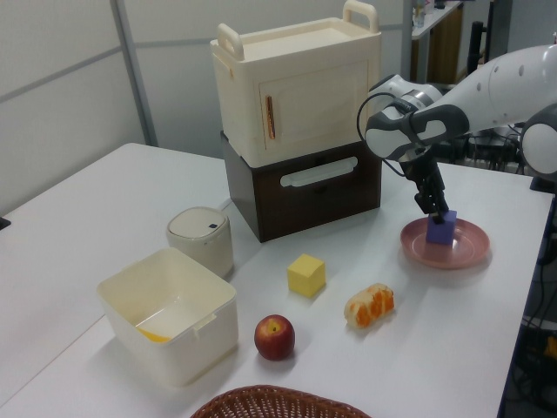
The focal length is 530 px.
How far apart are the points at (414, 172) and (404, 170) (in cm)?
2.8
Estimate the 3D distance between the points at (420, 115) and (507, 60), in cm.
17.1
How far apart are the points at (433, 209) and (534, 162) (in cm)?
48.9
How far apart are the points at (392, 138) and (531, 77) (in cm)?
29.8
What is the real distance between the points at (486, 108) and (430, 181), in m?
0.39
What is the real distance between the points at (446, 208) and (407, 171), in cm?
15.7
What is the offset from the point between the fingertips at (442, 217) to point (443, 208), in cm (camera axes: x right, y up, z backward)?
0.6, 2.1, -1.4
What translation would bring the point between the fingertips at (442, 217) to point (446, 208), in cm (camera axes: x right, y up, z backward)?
1.3, 2.1, -1.0
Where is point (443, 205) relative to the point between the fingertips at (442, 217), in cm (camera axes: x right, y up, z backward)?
0.5, 2.7, -1.0
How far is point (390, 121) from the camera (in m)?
1.00
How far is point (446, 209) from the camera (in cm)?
126.9
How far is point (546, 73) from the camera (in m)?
0.73
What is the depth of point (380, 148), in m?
1.04
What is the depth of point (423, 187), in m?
1.19
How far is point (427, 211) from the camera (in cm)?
120.4
